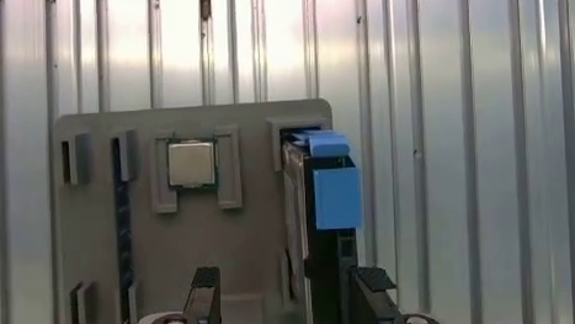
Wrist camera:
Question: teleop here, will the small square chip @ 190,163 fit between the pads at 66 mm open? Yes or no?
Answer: Yes.

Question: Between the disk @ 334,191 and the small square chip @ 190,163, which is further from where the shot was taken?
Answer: small square chip

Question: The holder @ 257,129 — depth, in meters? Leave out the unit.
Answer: 0.364

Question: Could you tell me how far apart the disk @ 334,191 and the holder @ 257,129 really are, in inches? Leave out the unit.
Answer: 6.1

